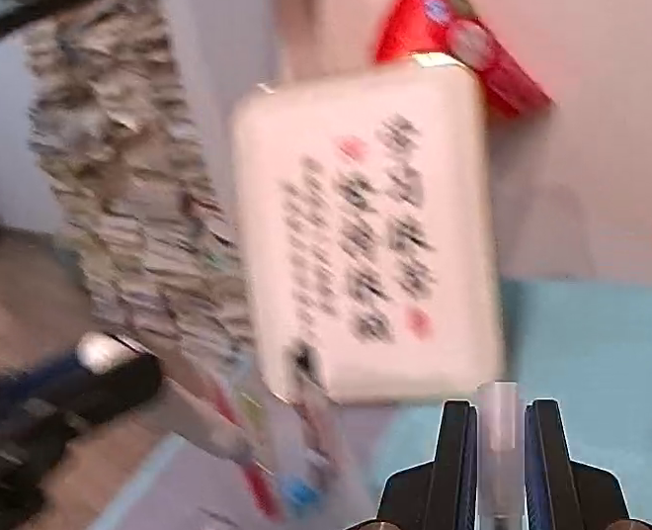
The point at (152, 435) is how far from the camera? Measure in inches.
About 52.5 inches
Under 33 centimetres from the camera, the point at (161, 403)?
Yep
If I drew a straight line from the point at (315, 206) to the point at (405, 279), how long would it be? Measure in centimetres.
About 8.6 centimetres
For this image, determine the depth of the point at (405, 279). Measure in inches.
About 17.0 inches
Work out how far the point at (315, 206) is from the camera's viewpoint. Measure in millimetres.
About 451 millimetres
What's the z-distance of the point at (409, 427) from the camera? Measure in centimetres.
About 42.0 centimetres
